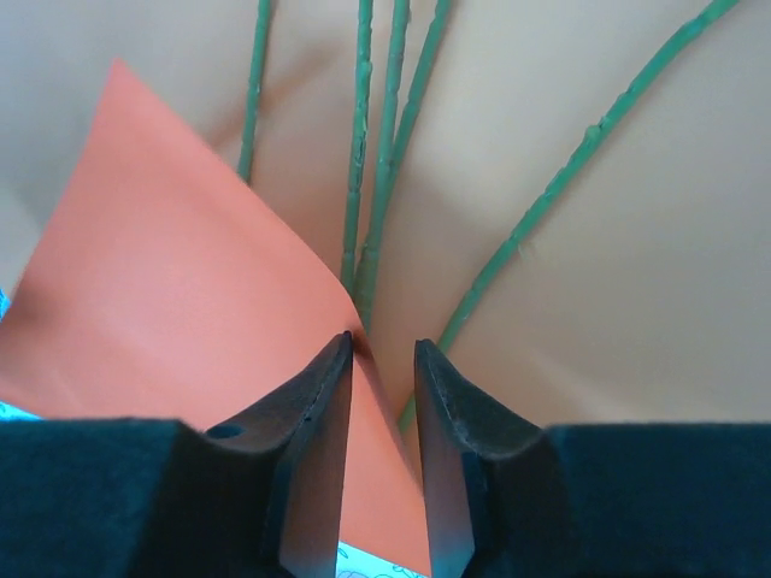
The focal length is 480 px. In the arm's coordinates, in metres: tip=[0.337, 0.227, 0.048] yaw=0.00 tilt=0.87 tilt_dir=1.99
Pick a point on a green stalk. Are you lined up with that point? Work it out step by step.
Green stalk: at (595, 135)
Spot straight below the gripper: (423, 329)
Offset right in the picture ≈ 0.057 m
Offset up in the picture ≈ 0.067 m
Picture right, in the arm's axes = (cos(yaw), sin(yaw)) = (cos(0.00), sin(0.00)) = (1.000, 0.000)
Picture up, in the arm's axes = (-sin(yaw), cos(yaw)) = (0.000, 1.000)
Move = offset right × picture right + offset up × picture up = 0.057 × (1.000, 0.000) + 0.067 × (0.000, 1.000) = (0.057, 0.067) m
Target = tip + move = (0.337, 0.227) + (0.057, 0.067) = (0.394, 0.294) m
Length of the move = √(0.057² + 0.067²) = 0.088 m
Lined up (within 0.02 m)? 0.088 ≥ 0.02, so no
